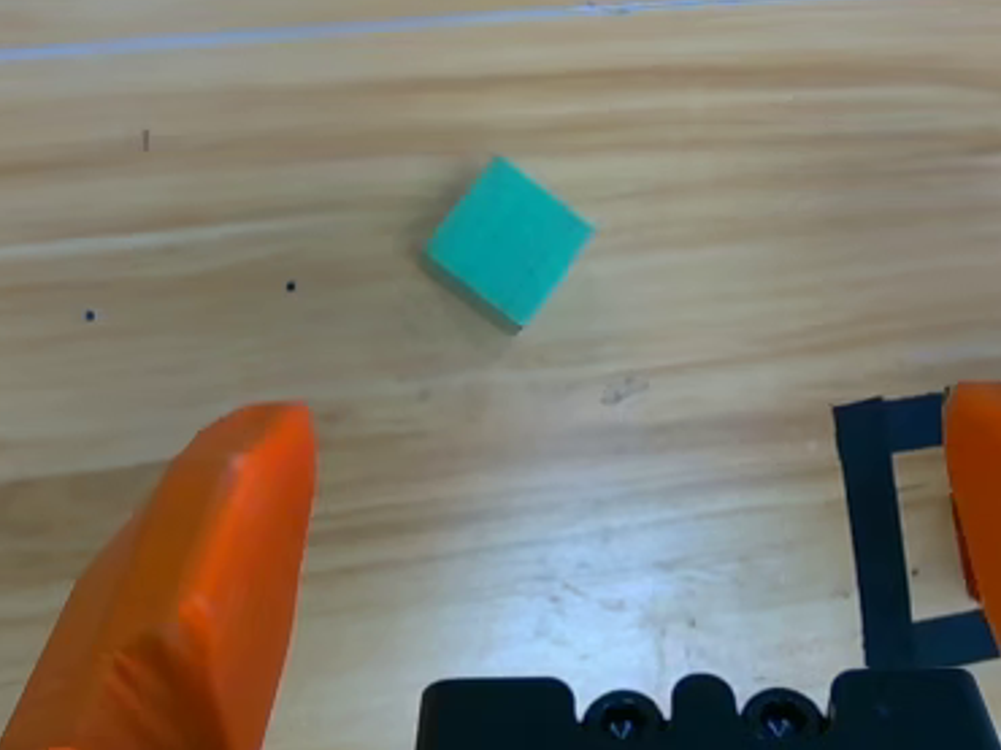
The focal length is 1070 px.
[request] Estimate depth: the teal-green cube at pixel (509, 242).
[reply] 33.9 cm
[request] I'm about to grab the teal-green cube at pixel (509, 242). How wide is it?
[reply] 4.3 cm
